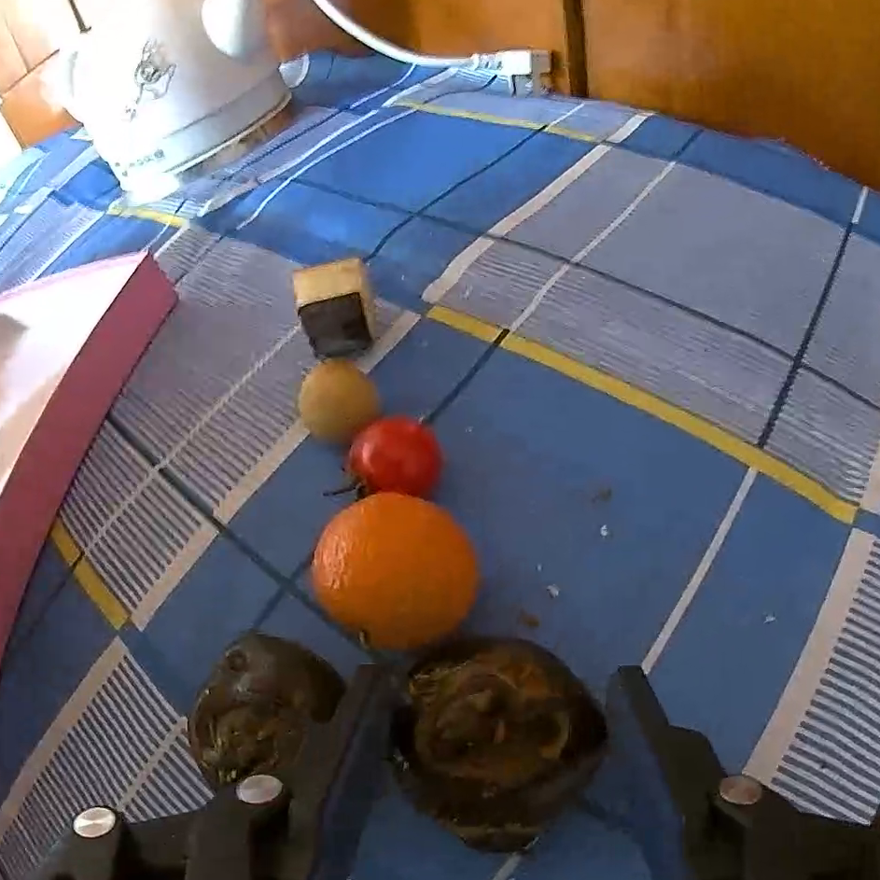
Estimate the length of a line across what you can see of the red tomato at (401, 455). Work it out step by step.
Actual span ≈ 2.6 cm
Opposite edges: (349, 450), (442, 459)
Span in the image = √((442 − 349)² + (459 − 450)²) = 93 px
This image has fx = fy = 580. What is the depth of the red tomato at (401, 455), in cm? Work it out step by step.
Distance = focal length × actual span / span in the image = 580 × 2.6 / 93 = 16.2 cm
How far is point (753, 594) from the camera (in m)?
0.145
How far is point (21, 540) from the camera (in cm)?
16.0
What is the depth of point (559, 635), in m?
0.147
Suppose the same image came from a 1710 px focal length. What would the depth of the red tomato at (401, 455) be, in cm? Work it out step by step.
Distance = focal length × actual span / span in the image = 1710 × 2.6 / 93 = 47.8 cm
